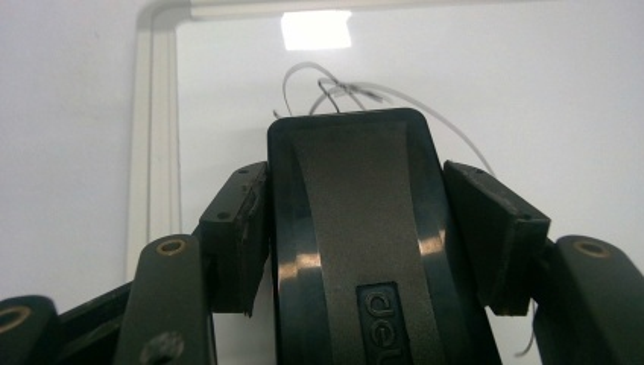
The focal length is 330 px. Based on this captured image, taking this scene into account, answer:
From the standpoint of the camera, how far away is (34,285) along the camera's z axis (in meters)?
0.11

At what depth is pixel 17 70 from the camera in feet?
0.50

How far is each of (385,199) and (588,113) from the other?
15.7cm

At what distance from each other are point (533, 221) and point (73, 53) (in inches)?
7.97

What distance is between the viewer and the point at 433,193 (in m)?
0.08

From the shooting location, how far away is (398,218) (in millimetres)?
78

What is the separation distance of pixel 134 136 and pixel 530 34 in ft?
0.72

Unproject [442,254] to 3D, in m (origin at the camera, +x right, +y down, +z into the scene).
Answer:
(0.027, 0.016, 0.075)

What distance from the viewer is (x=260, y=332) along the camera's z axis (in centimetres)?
10.1

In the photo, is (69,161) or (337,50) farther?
(337,50)

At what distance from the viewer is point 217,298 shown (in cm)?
6.8

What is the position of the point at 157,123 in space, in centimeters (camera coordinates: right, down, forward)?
(-6.9, -2.5, 13.7)

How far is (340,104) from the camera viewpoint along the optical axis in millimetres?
156

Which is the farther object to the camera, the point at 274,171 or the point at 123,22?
the point at 123,22

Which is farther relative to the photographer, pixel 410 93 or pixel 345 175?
pixel 410 93

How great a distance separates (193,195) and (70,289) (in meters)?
0.05

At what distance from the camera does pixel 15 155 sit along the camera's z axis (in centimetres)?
13.2
